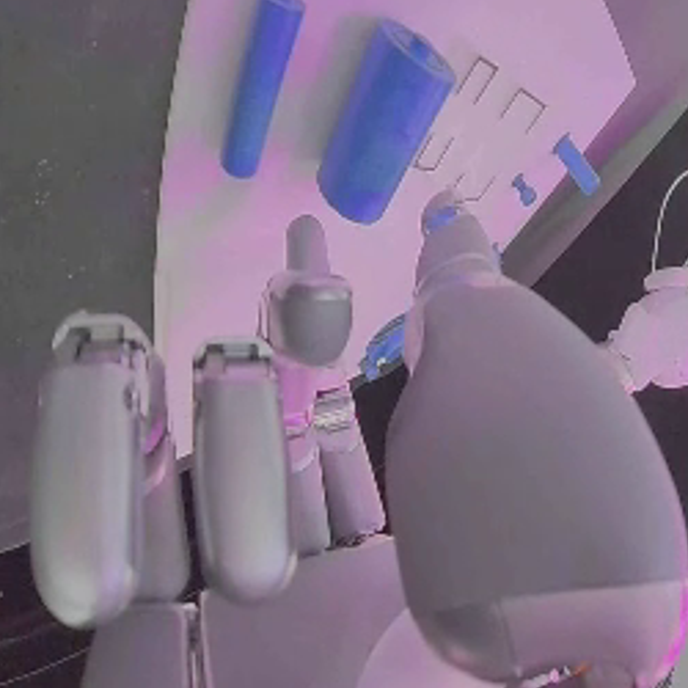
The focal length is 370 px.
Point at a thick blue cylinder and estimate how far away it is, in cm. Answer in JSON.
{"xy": [381, 119], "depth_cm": 12.3}
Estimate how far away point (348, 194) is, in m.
0.142
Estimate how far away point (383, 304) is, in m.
0.328
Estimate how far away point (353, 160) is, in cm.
13.4
